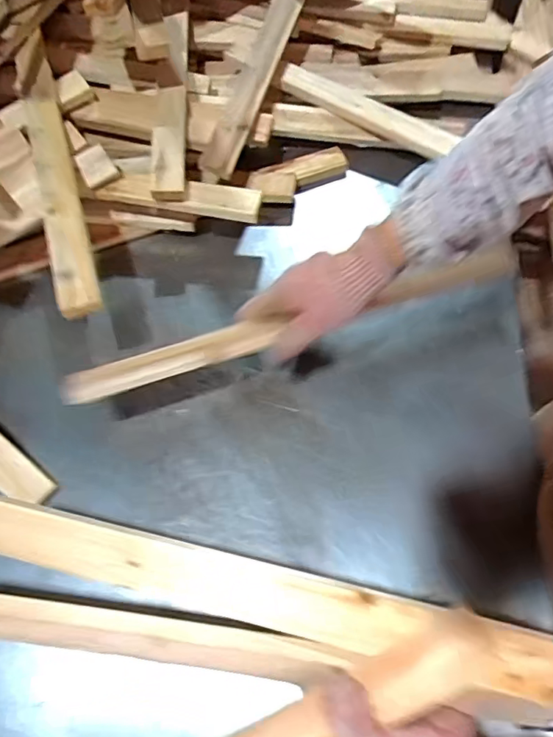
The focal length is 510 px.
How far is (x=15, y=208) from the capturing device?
20.00 inches

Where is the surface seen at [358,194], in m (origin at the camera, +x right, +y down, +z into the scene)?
(0.110, -0.233, 0.689)

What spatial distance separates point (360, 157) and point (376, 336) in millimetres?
271

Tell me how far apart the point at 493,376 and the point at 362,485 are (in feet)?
0.588

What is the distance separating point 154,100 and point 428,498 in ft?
1.992

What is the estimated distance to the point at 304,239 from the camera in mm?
665

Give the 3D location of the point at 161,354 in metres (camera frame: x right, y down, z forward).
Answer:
(-0.116, -0.014, 0.518)

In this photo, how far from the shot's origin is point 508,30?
29.34 inches

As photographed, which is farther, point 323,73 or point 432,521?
point 323,73

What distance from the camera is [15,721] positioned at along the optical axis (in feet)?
1.469

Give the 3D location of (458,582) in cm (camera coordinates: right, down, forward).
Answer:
(16.8, 19.7, 47.4)

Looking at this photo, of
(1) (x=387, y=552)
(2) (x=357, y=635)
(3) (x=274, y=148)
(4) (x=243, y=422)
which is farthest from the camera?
(3) (x=274, y=148)

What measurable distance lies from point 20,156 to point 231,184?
26.9cm

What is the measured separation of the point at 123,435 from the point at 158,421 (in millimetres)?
41

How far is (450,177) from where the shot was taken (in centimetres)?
40.7

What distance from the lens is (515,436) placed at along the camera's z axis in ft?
1.660

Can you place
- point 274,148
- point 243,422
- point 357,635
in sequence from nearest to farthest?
1. point 357,635
2. point 243,422
3. point 274,148

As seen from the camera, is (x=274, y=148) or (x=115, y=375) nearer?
(x=115, y=375)

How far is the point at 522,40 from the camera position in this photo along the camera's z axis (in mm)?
742

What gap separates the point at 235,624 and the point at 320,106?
627 mm

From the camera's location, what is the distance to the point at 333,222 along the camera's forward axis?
2.218ft

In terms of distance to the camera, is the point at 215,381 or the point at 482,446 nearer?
the point at 482,446

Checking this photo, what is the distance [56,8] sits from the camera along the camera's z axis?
79.0 centimetres
